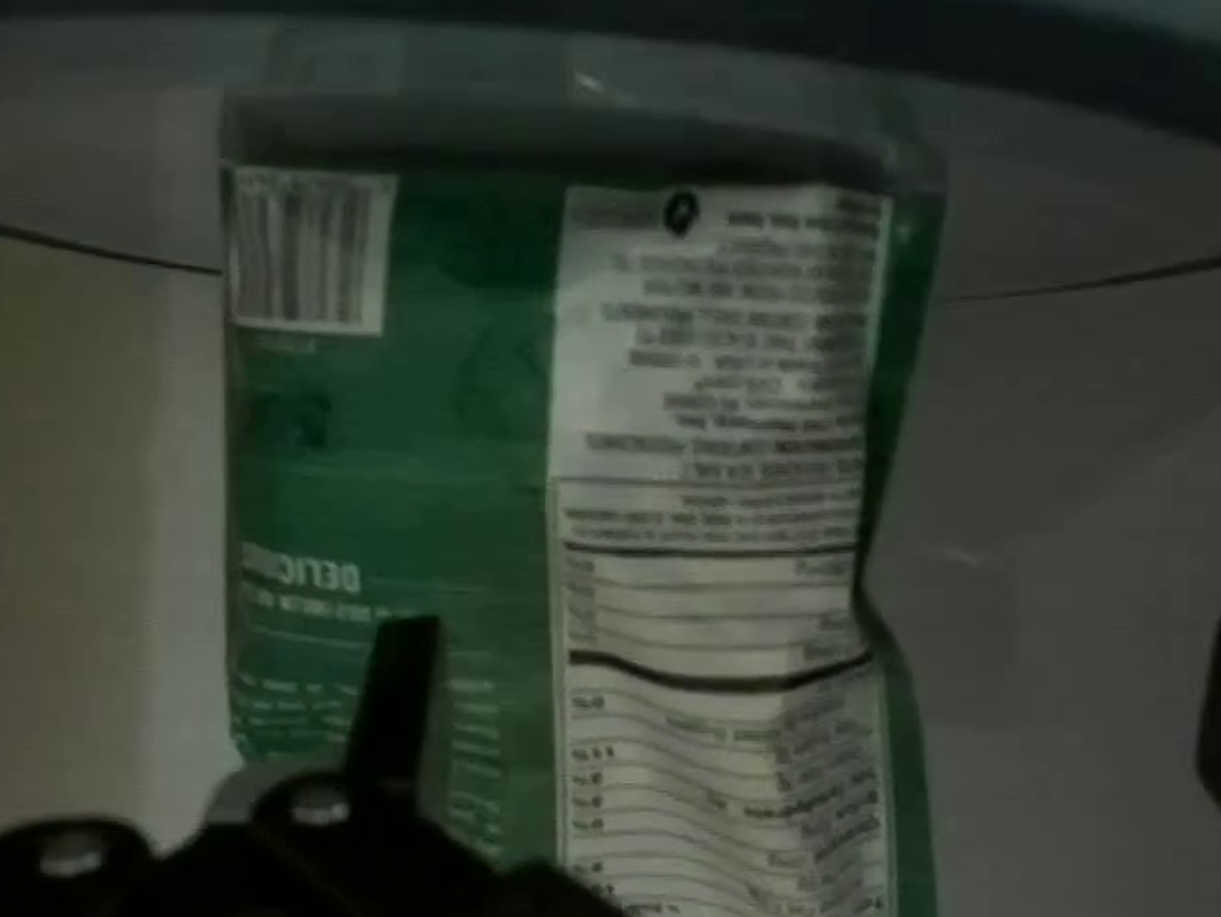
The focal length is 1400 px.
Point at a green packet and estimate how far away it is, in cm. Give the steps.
Position in the image: (573, 376)
Edge pixels: (234, 574), (858, 574)
Size in the image = 858 − 234 = 624 px
Actual size ≈ 9.0 cm
Distance = focal length × actual size ÷ size in the image = 1400 × 9.0 ÷ 624 = 20.2 cm
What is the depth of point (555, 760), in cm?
19.9
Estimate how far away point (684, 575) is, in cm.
19.1
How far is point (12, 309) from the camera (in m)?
0.406
